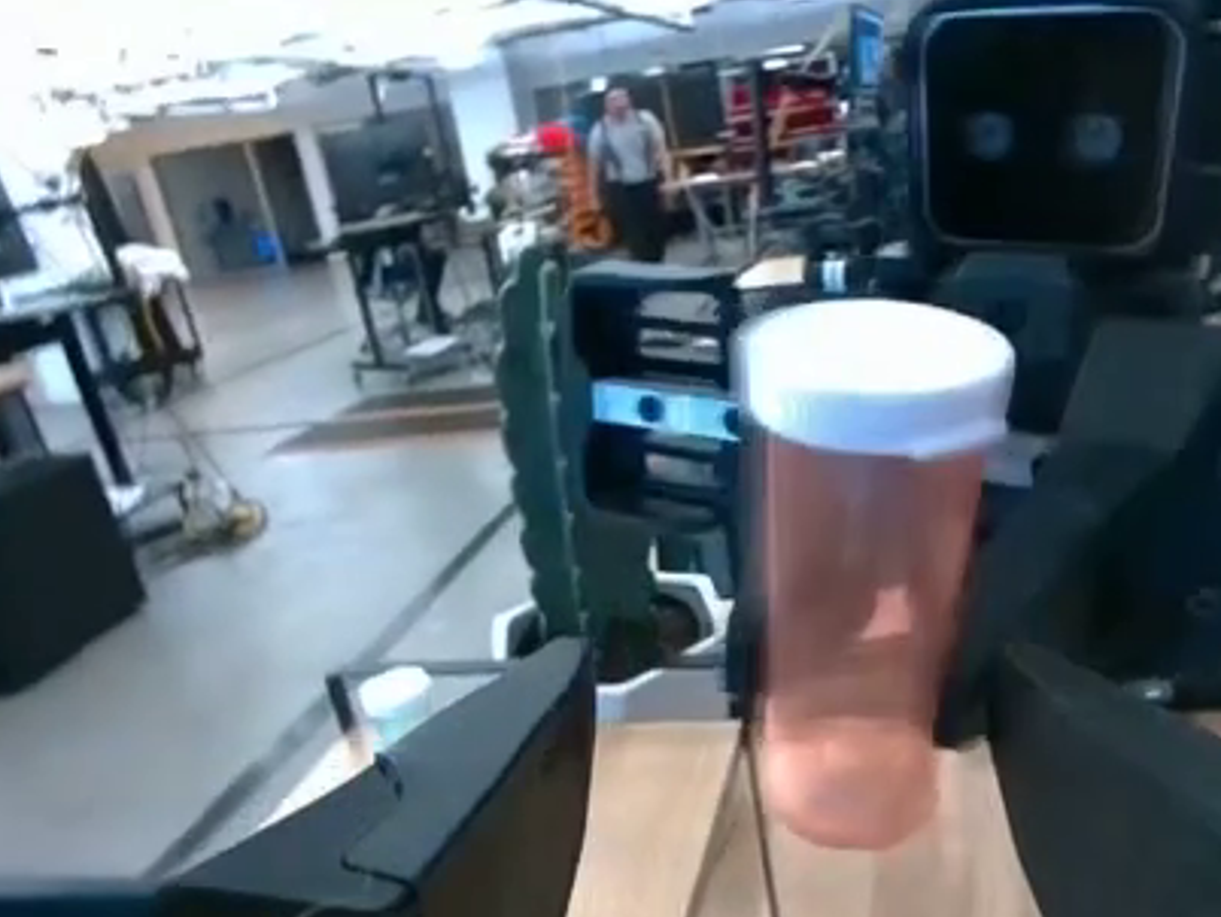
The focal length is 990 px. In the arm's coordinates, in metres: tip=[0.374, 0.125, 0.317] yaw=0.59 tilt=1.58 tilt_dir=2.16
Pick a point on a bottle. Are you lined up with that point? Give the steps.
Bottle: pixel (851, 620)
Where the gripper would land, going straight down: below the image
Offset right in the image ≈ 0.006 m
Offset up in the image ≈ 0.006 m
Image right, in the arm's axes = (cos(yaw), sin(yaw)) = (cos(0.59), sin(0.59)) = (0.831, 0.556)
Image up, in the arm's axes = (-sin(yaw), cos(yaw)) = (-0.556, 0.831)
Move = offset right × image right + offset up × image up = 0.006 × (0.831, 0.556) + 0.006 × (-0.556, 0.831) = (0.002, 0.008) m
New position = tip + move = (0.374, 0.125) + (0.002, 0.008) = (0.376, 0.133) m
Distance to move = √(0.002² + 0.008²) = 0.008 m
Lined up (within 0.02 m)? 0.008 < 0.02, so yes
